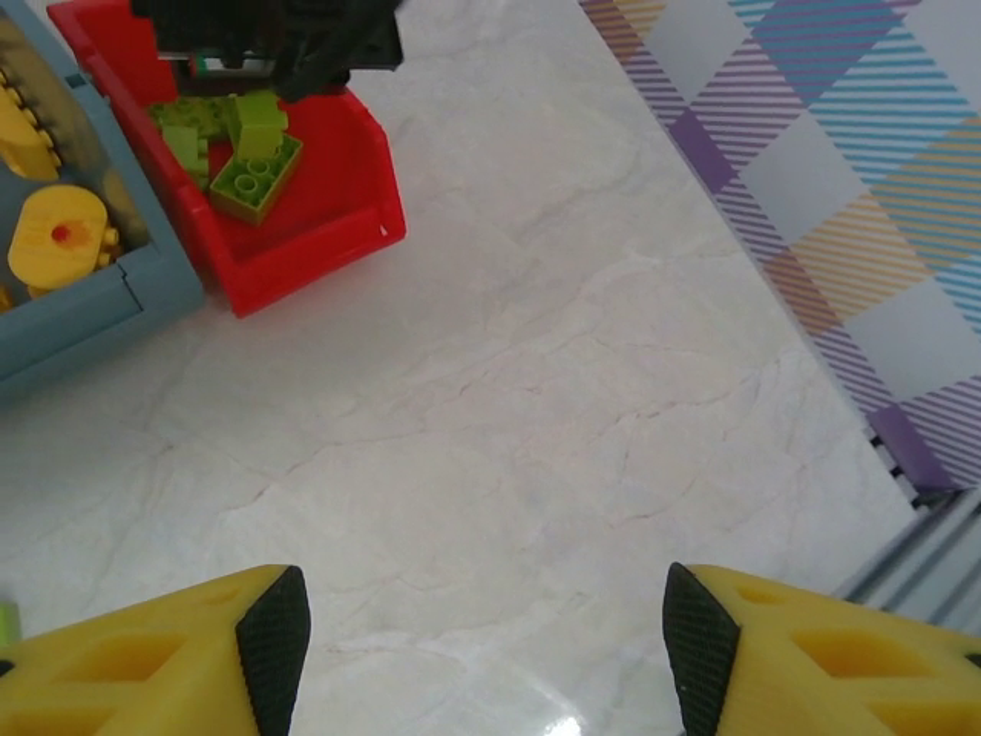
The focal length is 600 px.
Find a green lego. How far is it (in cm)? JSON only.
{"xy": [247, 187], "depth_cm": 37.7}
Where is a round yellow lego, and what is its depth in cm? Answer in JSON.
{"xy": [63, 236], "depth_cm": 31.1}
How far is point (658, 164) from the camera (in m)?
0.538
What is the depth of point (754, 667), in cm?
6.4
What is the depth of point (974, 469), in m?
0.513
